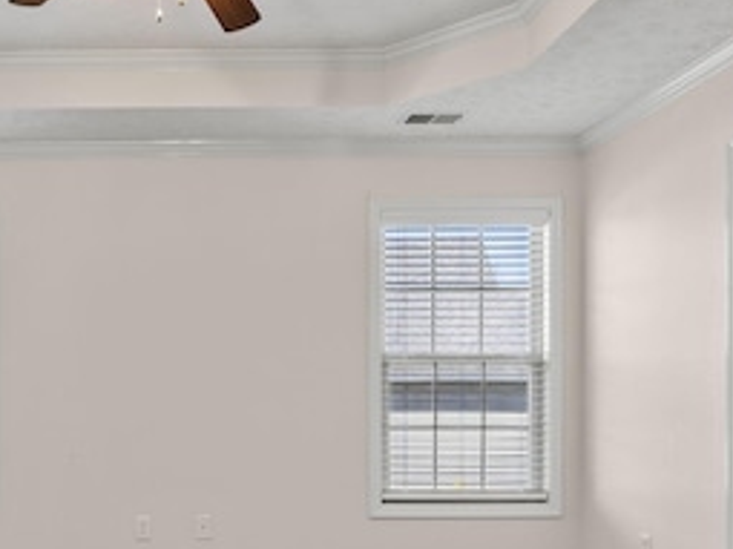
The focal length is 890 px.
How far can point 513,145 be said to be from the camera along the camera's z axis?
5157mm

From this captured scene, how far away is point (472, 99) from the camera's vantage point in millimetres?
4430

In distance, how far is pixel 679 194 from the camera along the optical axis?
429 centimetres

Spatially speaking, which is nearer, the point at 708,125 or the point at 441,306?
the point at 708,125

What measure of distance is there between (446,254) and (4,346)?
2.46 m

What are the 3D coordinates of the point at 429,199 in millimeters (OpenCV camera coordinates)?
(302, -381, 5071)

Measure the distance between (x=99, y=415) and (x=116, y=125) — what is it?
4.96 ft

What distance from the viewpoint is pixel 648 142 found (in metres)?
4.58

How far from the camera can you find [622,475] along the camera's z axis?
15.3 ft

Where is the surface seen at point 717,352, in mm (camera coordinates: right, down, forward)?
(1364, 339, 3945)

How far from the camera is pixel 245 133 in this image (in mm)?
4705

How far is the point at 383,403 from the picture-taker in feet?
16.1

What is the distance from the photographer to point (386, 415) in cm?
493

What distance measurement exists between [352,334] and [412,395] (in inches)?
18.9

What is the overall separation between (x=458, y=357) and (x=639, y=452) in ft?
3.37

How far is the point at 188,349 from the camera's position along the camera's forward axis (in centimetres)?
470

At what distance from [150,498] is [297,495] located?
0.79m

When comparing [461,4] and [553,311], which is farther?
[553,311]

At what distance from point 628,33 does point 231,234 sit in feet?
6.85

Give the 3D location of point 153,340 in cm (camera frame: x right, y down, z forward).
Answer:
(-114, 35, 466)

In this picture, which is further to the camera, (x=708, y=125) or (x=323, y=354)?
(x=323, y=354)
